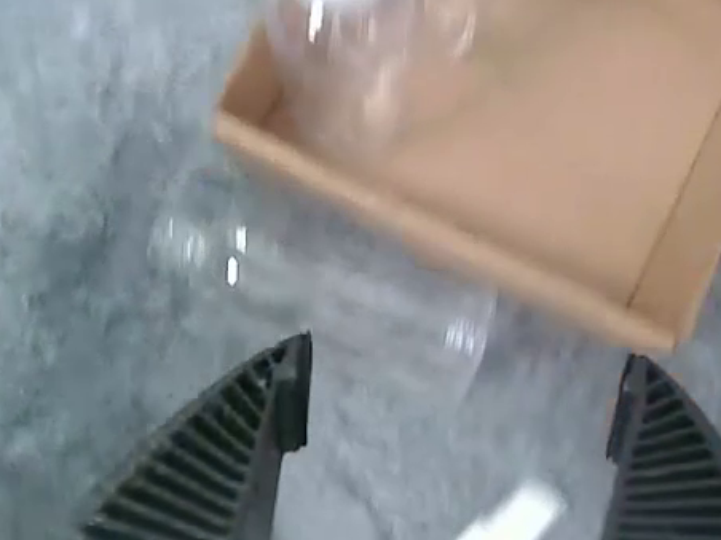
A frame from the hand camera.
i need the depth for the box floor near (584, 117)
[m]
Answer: roughly 0.297 m
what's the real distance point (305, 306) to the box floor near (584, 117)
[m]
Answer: roughly 0.139 m
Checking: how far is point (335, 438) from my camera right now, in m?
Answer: roughly 0.270 m
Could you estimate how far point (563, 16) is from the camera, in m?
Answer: roughly 0.304 m
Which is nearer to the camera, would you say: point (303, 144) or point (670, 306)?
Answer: point (670, 306)
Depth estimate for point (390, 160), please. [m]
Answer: roughly 0.292 m
